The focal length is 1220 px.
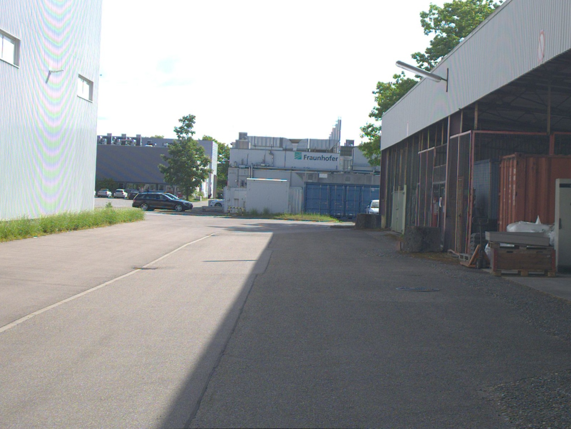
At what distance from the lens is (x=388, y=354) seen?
12.0 meters

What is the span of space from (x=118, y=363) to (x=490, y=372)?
3356 mm

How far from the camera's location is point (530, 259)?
24217 mm

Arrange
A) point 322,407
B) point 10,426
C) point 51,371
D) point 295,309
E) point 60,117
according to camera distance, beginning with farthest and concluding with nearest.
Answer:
point 60,117, point 295,309, point 51,371, point 322,407, point 10,426

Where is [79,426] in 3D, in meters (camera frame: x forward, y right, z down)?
(8.09, -1.37, 1.40)

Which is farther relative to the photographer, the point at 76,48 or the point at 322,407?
the point at 76,48

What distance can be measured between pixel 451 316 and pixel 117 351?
5.59 metres

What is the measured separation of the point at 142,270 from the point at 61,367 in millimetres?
14413

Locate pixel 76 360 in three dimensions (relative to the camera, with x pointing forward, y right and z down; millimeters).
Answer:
(11346, -1948, 1344)

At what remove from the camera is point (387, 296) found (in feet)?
62.2

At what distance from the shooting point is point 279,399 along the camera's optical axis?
30.7 ft

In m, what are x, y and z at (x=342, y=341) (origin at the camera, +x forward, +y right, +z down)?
(12.95, 0.60, 1.33)

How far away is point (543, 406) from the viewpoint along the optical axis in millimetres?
9131

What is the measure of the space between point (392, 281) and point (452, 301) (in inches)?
160

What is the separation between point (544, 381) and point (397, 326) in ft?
13.8

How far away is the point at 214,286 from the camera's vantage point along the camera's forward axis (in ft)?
67.2

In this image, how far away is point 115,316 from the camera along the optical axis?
15314 millimetres

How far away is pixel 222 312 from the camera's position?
15.8m

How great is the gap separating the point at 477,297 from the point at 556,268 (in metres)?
5.35

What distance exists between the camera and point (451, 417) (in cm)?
865

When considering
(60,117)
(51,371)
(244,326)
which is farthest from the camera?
(60,117)

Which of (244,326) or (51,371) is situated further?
(244,326)

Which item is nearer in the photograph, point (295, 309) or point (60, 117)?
point (295, 309)
